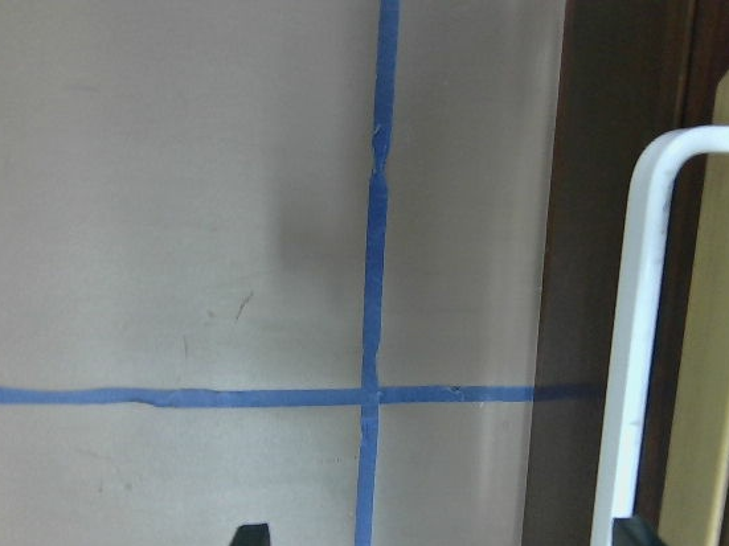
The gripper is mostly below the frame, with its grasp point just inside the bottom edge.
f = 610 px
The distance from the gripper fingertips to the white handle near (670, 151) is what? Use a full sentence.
The straight-line distance between the gripper tips and the white handle near (670, 151) is 13.0cm.
